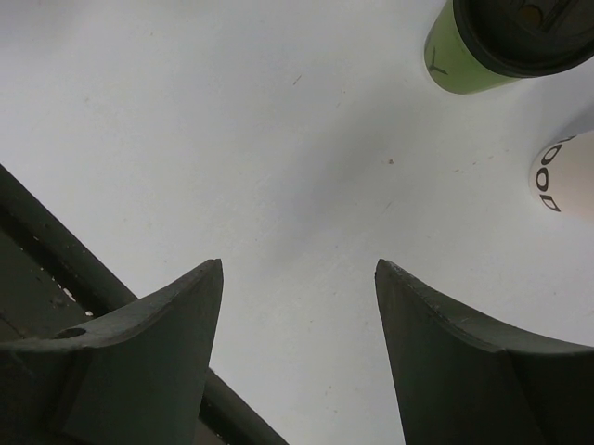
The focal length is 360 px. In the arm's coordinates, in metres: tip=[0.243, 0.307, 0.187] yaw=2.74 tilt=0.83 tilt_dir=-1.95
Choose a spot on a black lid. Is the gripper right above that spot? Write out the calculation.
Black lid: pixel (518, 37)
Going straight down, the gripper lands at: (305, 232)
Offset right in the picture ≈ 0.113 m
Offset up in the picture ≈ 0.110 m
Picture right, in the arm's axes = (cos(yaw), sin(yaw)) = (cos(2.74), sin(2.74)) = (-0.920, 0.391)
Picture up, in the arm's axes = (-sin(yaw), cos(yaw)) = (-0.391, -0.920)
Move = offset right * picture right + offset up * picture up = 0.113 * (-0.920, 0.391) + 0.110 * (-0.391, -0.920) = (-0.147, -0.057) m
Target = tip + move = (0.243, 0.307) + (-0.147, -0.057) = (0.096, 0.250) m
Distance to move = sqrt((-0.147)^2 + (-0.057)^2) = 0.158 m
Lined up (within 0.02 m)? 0.158 >= 0.02, so no
